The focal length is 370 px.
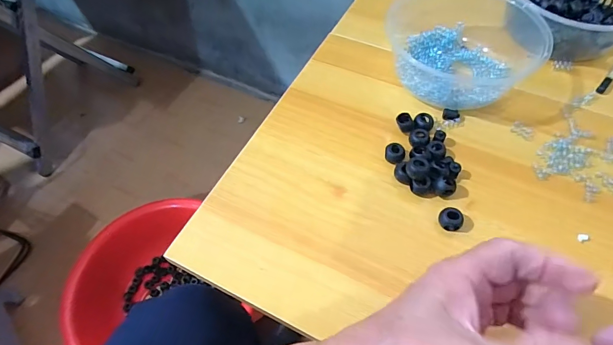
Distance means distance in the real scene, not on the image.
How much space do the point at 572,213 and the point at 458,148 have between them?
0.098 m

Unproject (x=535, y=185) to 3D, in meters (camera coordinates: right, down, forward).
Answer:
(0.185, 0.011, 0.302)

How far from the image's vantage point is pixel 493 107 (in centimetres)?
35.2

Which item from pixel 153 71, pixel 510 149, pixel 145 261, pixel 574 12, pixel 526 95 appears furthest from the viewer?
pixel 153 71

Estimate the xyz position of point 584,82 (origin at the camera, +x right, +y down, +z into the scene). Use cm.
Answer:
(26.9, -8.7, 36.0)

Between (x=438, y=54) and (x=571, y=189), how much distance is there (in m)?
0.171

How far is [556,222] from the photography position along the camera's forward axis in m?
0.284

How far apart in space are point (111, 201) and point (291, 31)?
586 millimetres

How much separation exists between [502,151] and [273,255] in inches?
8.43

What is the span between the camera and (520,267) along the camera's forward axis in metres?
0.188

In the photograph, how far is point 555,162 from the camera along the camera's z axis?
1.016 ft

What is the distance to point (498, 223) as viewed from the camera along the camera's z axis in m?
0.286

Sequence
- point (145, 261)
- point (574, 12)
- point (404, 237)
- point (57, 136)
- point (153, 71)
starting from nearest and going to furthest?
point (404, 237) → point (574, 12) → point (145, 261) → point (57, 136) → point (153, 71)

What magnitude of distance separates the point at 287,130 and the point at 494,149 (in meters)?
0.183

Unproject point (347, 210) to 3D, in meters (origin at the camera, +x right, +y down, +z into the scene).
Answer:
(0.033, 0.031, 0.297)

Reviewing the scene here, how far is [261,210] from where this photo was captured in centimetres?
29.9

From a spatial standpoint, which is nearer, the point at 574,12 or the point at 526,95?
the point at 526,95

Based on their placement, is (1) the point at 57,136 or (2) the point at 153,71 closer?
(1) the point at 57,136

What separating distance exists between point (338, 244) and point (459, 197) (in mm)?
106

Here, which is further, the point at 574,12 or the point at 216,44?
the point at 216,44

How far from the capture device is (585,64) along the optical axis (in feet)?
1.235

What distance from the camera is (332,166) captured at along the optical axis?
1.048ft

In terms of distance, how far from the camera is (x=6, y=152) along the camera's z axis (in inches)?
42.02
